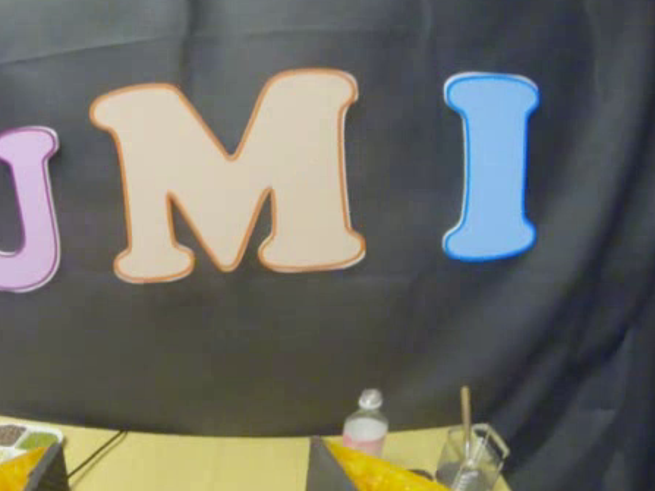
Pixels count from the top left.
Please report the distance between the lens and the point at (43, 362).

0.717 m

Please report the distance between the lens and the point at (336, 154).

0.685 m

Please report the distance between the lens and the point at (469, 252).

0.736 m

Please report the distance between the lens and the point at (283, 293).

0.728 m

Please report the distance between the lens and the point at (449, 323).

0.770 m

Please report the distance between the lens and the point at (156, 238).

0.686 m

